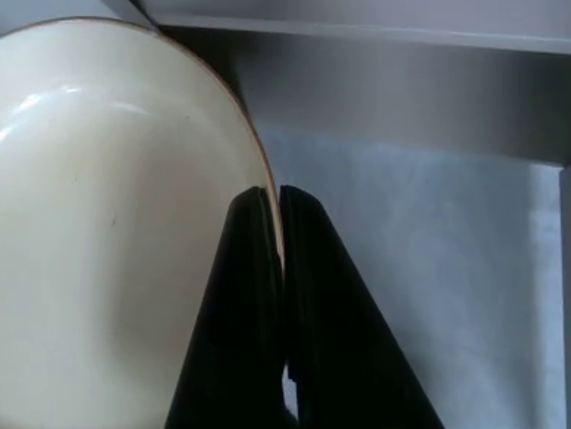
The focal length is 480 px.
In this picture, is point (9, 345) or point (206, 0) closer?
point (9, 345)

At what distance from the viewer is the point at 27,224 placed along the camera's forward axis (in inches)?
6.39

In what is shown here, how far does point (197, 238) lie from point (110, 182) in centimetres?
3.9

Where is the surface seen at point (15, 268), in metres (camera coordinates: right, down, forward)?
(-0.094, 0.019, 0.160)

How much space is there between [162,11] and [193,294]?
0.307 metres

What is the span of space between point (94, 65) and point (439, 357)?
66.2 cm

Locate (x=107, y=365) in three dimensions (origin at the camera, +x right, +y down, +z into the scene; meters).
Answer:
(-0.057, 0.049, 0.151)

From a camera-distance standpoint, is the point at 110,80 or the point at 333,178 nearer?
the point at 110,80

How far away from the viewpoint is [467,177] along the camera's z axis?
2.317 ft

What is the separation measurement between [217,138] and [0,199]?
0.086 metres

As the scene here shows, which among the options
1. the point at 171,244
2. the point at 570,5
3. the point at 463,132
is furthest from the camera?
the point at 463,132

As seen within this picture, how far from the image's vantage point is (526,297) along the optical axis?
2.232ft

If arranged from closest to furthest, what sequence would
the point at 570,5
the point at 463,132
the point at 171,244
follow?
1. the point at 171,244
2. the point at 570,5
3. the point at 463,132

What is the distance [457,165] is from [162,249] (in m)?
0.631

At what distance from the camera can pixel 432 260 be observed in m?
0.714

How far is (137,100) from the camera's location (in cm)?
15.7

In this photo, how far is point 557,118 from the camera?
53.9cm

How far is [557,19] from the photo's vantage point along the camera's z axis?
1.027ft

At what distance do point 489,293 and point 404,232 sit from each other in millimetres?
139

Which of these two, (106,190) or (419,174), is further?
(419,174)

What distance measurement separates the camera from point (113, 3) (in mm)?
335

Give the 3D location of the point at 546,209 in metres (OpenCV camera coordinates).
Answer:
(0.348, -0.007, 0.679)

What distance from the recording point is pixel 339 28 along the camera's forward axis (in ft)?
1.138
